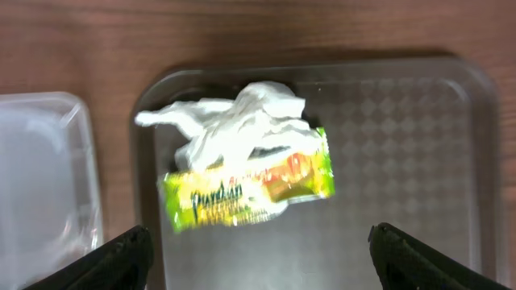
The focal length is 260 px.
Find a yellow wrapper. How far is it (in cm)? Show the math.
Location: (222, 196)
Opposite edges: (167, 212), (329, 163)
Span in the image = sqrt((329 - 167)^2 + (212 - 163)^2) = 169 px
Physical span ≈ 12.8 cm
Depth = focal length * physical span / span in the image = 260 * 12.8 / 169 = 19.7 cm
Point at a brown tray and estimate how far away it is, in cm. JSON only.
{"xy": [404, 111], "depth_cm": 21.8}
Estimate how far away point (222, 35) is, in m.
0.211
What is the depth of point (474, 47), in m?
0.221
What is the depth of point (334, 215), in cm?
21.8
